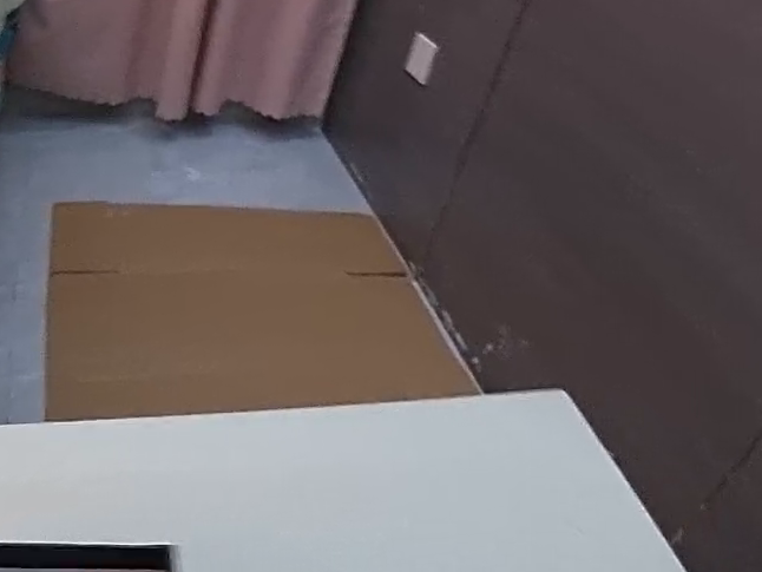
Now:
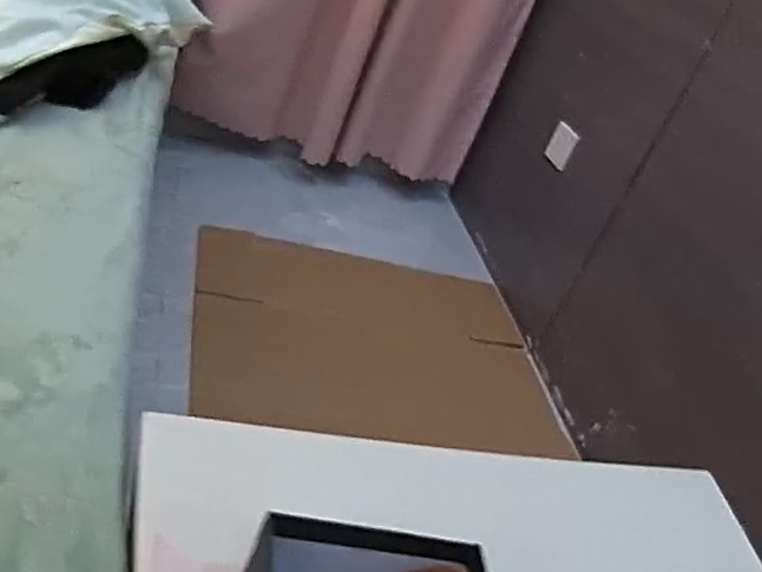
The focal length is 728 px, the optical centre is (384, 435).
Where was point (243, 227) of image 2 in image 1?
[98, 197]
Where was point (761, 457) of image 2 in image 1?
[662, 359]
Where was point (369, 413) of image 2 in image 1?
[238, 371]
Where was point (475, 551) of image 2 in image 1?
[167, 554]
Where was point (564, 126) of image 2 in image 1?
[422, 39]
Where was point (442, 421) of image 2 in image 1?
[319, 367]
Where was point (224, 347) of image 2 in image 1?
[80, 327]
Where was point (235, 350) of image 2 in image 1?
[91, 328]
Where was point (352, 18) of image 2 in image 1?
out of view
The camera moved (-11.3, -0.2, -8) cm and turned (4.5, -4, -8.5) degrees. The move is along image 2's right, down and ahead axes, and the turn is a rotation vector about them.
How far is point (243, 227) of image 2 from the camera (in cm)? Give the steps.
Match in image 1: (98, 197)
Lens distortion: too large to triangulate
Depth ≈ 148.9 cm
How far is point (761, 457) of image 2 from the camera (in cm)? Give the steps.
Match in image 1: (662, 359)
Lens distortion: too large to triangulate
Depth ≈ 91.6 cm
